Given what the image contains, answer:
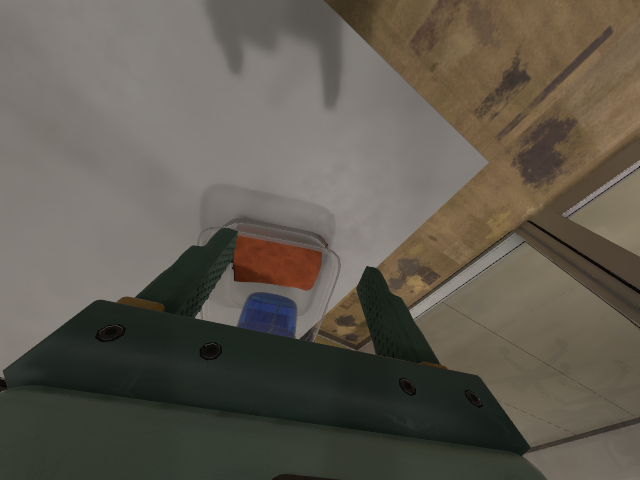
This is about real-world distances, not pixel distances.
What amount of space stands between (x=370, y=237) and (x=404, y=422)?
320 millimetres

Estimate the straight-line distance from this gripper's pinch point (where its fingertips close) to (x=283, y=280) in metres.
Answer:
0.245

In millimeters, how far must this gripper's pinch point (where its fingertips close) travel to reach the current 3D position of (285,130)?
196

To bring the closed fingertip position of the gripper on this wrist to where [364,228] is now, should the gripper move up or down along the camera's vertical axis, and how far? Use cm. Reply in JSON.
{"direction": "up", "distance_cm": 3.2}

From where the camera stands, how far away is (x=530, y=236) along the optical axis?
1155 millimetres

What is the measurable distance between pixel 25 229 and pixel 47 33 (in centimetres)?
29.3

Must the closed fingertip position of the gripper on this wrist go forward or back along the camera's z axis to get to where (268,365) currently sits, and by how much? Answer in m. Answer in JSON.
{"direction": "back", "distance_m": 0.098}

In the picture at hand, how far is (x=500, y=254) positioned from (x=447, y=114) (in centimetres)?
85.6

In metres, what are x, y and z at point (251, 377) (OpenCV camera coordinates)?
(-0.015, 0.030, 0.050)

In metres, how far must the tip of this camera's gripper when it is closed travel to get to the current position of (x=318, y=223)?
0.202

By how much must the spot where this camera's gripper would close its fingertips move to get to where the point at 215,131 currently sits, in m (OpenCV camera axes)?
(-0.114, -0.146, 0.127)

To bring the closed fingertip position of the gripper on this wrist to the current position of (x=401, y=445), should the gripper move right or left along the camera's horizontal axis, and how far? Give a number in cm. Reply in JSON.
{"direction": "right", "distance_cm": 2.9}

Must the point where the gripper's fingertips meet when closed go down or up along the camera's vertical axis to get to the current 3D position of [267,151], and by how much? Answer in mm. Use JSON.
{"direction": "up", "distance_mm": 126}

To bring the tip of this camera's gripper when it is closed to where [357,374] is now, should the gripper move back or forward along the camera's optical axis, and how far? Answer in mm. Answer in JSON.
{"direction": "back", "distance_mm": 92}

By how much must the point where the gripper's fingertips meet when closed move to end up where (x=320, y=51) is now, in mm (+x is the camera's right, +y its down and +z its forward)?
(13, -209, 85)

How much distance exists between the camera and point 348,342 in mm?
1798

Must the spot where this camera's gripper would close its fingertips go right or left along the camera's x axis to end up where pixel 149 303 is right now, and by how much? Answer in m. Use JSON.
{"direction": "left", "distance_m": 0.039}

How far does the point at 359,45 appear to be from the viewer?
234 millimetres

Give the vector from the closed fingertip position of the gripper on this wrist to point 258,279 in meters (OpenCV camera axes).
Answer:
(-0.091, 0.052, 0.235)

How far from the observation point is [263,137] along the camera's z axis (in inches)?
11.12
